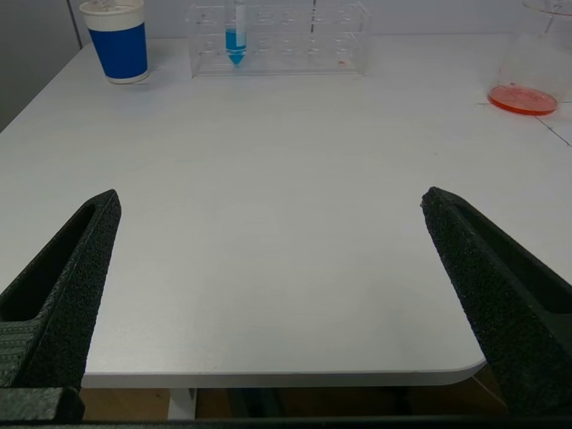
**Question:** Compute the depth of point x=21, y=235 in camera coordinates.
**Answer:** ~0.286 m

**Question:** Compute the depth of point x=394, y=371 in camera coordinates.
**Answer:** ~0.225 m

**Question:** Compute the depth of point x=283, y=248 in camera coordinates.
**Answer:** ~0.291 m

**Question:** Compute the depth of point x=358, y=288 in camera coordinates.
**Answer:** ~0.267 m

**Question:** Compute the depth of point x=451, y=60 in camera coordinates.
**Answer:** ~0.587 m

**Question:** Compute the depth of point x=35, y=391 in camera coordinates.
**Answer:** ~0.058 m

